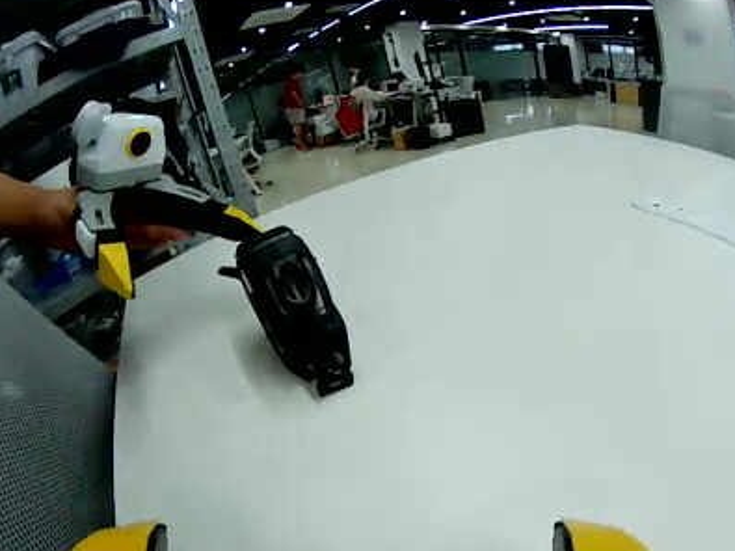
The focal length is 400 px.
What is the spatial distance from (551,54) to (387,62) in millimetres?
2724

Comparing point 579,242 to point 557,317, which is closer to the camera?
point 557,317

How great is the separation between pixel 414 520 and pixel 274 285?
0.498 ft

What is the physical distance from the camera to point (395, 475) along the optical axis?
0.169 metres

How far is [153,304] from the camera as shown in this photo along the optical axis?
43.1cm

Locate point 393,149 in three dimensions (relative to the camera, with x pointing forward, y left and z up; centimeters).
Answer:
(435.0, -29.6, 145.1)

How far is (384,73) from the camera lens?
18.998 ft

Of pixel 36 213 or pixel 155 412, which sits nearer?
pixel 155 412

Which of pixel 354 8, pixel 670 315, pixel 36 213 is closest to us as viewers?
pixel 670 315

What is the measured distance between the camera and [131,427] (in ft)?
0.778

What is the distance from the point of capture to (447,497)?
15.1 centimetres

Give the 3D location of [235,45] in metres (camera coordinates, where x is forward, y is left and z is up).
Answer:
(5.116, 1.975, 3.661)

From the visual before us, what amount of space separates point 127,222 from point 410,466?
317 millimetres

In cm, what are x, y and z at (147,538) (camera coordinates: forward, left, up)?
(7.8, 6.2, -7.1)

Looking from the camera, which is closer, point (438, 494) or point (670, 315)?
point (438, 494)

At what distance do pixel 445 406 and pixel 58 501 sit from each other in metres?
0.245

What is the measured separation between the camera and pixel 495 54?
542.7 cm

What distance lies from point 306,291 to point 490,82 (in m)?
6.506

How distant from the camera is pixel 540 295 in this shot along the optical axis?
0.275m

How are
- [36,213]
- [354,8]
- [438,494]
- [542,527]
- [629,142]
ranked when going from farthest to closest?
[354,8] → [629,142] → [36,213] → [438,494] → [542,527]

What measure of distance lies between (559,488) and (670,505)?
0.058m

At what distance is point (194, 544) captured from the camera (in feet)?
0.482

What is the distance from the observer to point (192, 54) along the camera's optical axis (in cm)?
84.4
